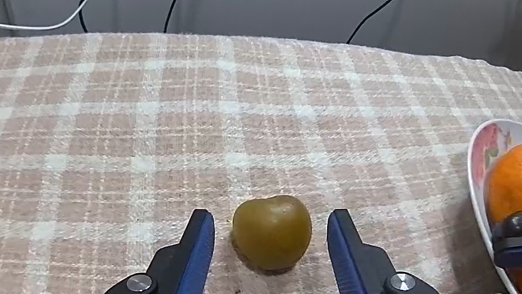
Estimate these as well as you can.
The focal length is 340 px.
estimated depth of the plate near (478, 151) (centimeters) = 18.7
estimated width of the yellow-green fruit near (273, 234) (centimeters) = 3.4
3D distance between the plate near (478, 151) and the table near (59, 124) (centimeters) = 25.4
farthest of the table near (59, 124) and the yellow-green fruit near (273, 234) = table
